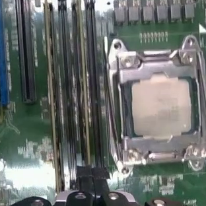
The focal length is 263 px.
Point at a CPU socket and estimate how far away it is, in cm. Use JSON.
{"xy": [162, 107], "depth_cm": 19.0}
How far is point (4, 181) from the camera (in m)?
0.20
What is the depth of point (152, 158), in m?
0.19
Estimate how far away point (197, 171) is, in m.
0.20
